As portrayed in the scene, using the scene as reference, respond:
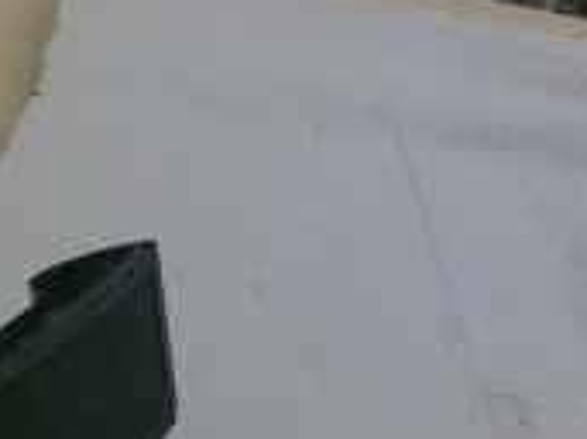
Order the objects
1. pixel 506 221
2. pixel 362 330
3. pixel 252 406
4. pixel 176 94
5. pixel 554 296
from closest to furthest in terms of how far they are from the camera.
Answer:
1. pixel 252 406
2. pixel 362 330
3. pixel 554 296
4. pixel 506 221
5. pixel 176 94

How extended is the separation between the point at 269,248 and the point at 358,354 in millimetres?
48

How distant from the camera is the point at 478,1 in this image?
0.480 metres

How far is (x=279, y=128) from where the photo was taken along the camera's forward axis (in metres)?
0.293

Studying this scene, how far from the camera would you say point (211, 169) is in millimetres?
266

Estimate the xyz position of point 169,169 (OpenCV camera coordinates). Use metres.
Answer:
(-0.039, -0.016, 0.262)

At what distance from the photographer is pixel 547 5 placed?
206.6 centimetres

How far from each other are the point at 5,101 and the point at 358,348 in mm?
175

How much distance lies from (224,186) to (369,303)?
66 mm

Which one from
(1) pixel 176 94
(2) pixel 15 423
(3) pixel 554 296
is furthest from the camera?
(1) pixel 176 94

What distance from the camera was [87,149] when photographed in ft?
0.864

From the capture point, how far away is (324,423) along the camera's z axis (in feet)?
0.634

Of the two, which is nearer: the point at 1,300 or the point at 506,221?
the point at 1,300

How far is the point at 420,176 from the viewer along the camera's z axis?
0.284m

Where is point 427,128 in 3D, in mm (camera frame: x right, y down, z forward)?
(57, -38, 312)

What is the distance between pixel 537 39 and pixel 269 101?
0.189m

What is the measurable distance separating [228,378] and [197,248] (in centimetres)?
5.0

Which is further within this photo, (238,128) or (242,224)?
(238,128)

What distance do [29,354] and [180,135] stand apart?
0.216m

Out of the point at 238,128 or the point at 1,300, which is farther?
the point at 238,128

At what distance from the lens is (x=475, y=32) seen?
397 millimetres

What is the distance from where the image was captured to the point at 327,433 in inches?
7.52

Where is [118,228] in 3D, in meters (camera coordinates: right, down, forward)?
(-0.050, 0.003, 0.236)
